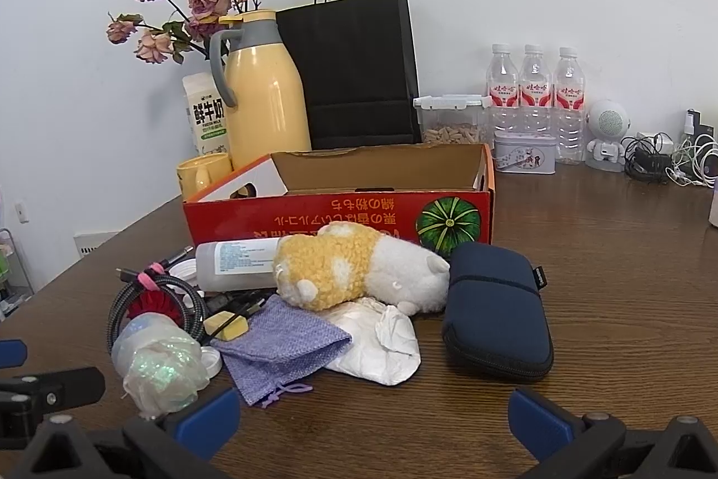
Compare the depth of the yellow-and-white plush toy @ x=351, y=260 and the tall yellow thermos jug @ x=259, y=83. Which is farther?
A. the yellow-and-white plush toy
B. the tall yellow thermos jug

B

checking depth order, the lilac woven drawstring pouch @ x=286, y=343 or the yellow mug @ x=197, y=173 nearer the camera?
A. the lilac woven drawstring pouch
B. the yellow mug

A

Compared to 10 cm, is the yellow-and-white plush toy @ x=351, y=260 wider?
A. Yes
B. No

B

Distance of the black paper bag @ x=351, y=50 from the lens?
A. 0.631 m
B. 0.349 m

A

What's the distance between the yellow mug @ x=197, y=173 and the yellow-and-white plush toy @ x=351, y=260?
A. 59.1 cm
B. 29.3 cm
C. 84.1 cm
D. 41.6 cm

D

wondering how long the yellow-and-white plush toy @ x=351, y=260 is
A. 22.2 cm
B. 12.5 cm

B

